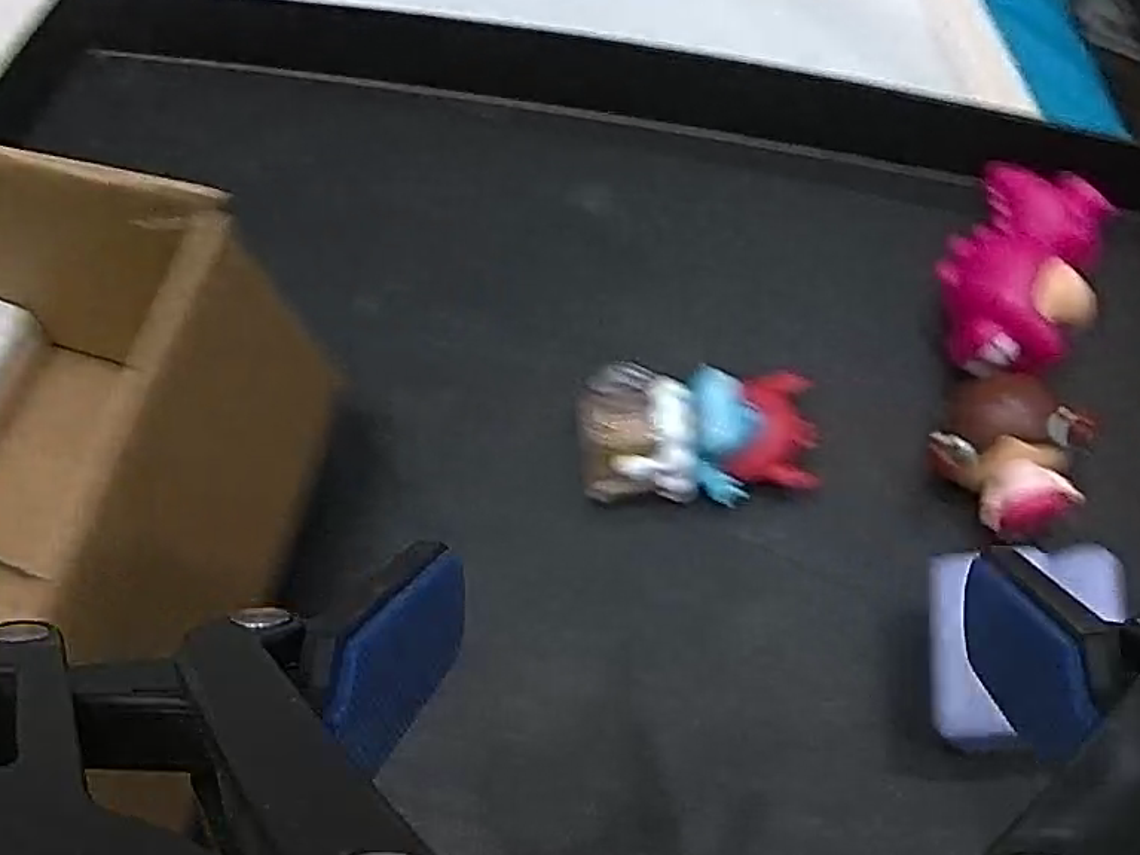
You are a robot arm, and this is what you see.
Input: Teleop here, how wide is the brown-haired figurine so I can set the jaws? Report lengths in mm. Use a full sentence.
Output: To grasp the brown-haired figurine, the gripper must open about 44 millimetres.
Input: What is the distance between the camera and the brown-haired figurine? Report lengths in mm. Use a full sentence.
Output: The distance between the lens and the brown-haired figurine is 278 millimetres.
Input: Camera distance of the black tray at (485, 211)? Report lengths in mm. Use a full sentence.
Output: The image puts the black tray at (485, 211) at a depth of 338 millimetres.
